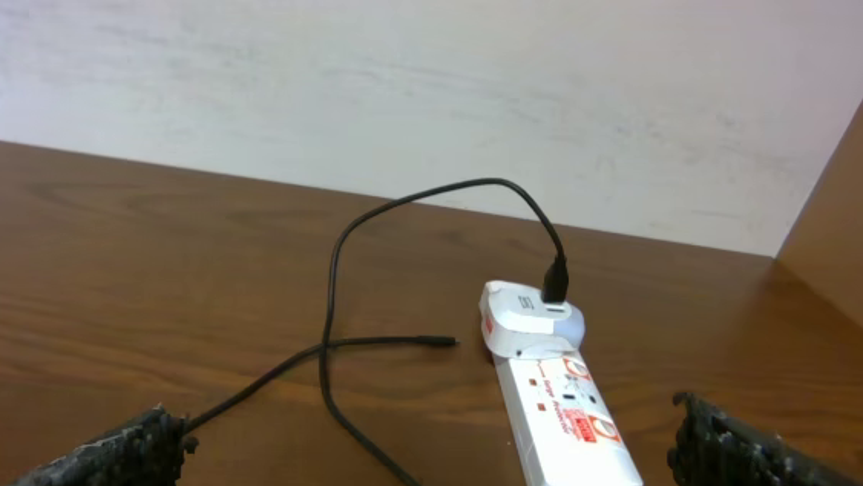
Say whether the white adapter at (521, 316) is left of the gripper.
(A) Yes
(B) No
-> (B)
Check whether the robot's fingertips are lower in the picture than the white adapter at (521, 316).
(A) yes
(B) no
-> (A)
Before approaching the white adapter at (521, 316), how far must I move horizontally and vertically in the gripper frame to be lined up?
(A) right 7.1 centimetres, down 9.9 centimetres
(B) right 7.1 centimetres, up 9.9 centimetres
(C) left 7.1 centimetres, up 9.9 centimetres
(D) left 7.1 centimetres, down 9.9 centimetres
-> (A)
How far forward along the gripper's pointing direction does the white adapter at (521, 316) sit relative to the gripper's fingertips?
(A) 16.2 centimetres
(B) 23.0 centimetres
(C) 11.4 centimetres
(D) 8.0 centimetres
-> (B)
